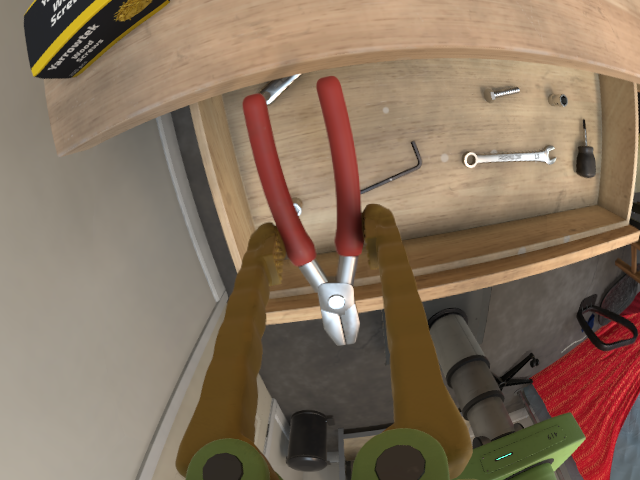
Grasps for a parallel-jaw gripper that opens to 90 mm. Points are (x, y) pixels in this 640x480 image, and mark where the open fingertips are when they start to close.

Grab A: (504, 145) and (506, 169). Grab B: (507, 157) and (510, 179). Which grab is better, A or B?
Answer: A

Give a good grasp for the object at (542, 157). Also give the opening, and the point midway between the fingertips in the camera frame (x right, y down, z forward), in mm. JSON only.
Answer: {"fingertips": [[511, 143], [513, 170]], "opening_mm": 39, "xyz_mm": [270, -116, 330]}

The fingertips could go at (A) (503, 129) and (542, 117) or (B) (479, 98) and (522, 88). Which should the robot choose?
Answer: B

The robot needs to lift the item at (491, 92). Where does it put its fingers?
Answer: [[498, 81], [505, 104]]

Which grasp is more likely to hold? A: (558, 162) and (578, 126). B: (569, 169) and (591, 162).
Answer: B

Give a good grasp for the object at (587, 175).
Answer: [[572, 180], [591, 143]]

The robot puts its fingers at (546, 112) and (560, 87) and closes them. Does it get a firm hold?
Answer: Yes

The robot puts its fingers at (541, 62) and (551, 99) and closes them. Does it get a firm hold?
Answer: No

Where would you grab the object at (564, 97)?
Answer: [[552, 86], [555, 113]]

